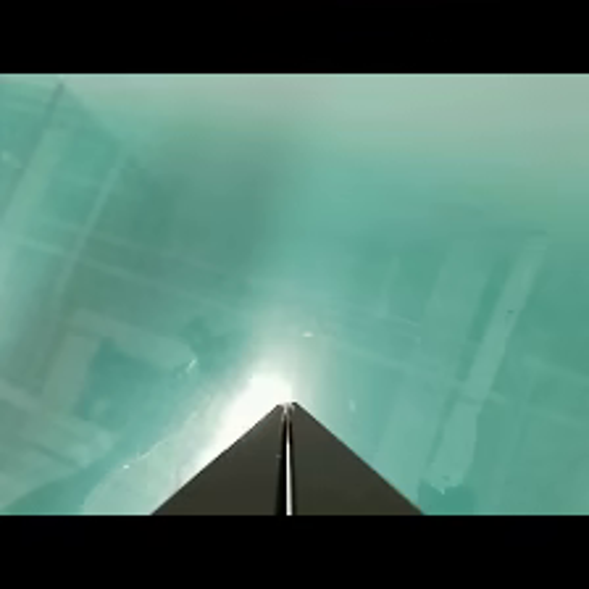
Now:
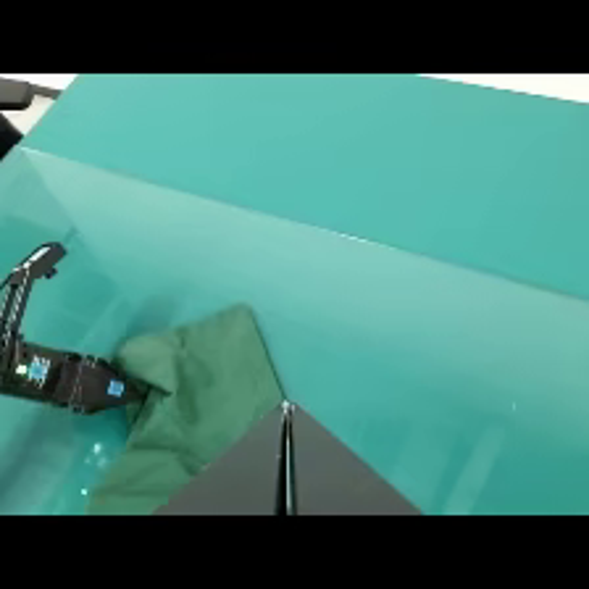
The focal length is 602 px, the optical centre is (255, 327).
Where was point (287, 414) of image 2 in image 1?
on the gripper
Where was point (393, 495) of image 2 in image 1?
on the gripper
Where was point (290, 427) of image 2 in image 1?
on the gripper
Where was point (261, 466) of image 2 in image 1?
on the gripper
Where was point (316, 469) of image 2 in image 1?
on the gripper
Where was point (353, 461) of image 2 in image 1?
on the gripper
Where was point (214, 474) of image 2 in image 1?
on the gripper
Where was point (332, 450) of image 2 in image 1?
on the gripper
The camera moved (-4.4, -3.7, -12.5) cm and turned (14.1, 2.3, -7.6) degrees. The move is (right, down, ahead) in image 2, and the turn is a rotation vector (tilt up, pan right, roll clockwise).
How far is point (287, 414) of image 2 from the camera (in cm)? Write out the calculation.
Match in image 1: it moves with the camera, so can't triangulate
Depth ≈ 16.1 cm
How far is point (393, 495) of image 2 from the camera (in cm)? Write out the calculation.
Match in image 1: it moves with the camera, so can't triangulate
Depth ≈ 11.1 cm
